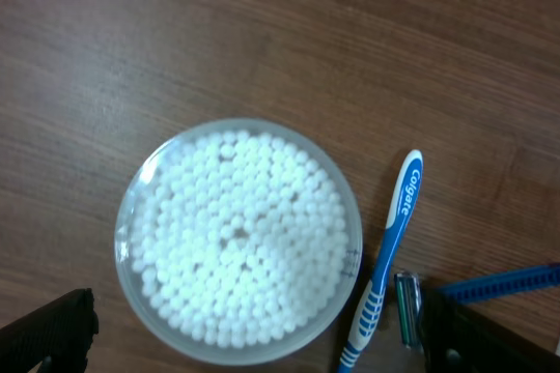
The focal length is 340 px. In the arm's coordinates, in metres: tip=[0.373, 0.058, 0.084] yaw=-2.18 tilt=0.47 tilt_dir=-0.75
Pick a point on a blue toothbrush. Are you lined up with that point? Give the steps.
Blue toothbrush: pixel (407, 190)
Going straight down, the gripper lands at: (253, 288)
Gap right in the image ≈ 0.089 m
Gap up in the image ≈ 0.034 m
Image right, in the arm's axes = (cos(yaw), sin(yaw)) = (cos(-2.18), sin(-2.18)) = (-0.572, -0.820)
Image up, in the arm's axes = (-sin(yaw), cos(yaw)) = (0.820, -0.572)
Move = gap right · image right + gap up · image up = 0.089 · (-0.572, -0.820) + 0.034 · (0.820, -0.572) = (-0.023, -0.092) m
New position = tip + move = (0.373, 0.058) + (-0.023, -0.092) = (0.350, -0.034) m
Length of the move = √((-0.023)² + (-0.092)²) = 0.095 m
Lined up (within 0.02 m)? 0.095 ≥ 0.02, so no
